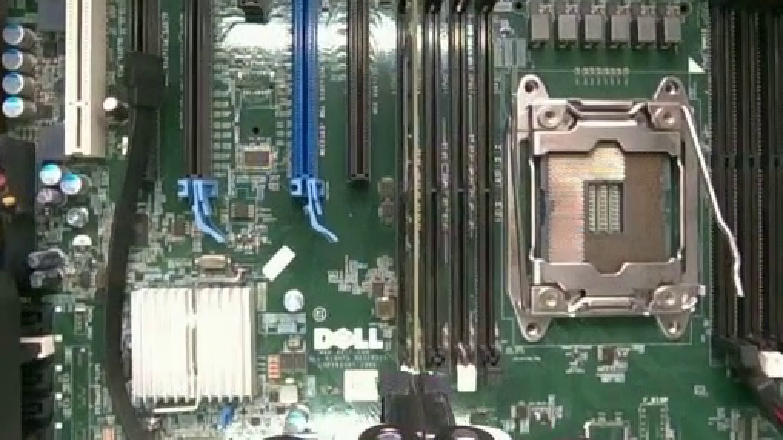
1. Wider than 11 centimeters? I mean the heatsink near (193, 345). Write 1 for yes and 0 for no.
0
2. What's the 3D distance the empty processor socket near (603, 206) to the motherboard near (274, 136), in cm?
approximately 13.1 centimeters
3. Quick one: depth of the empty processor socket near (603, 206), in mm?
approximately 236 millimeters
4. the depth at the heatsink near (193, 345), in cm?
approximately 22.5 centimeters
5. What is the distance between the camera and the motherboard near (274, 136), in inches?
approximately 9.2 inches
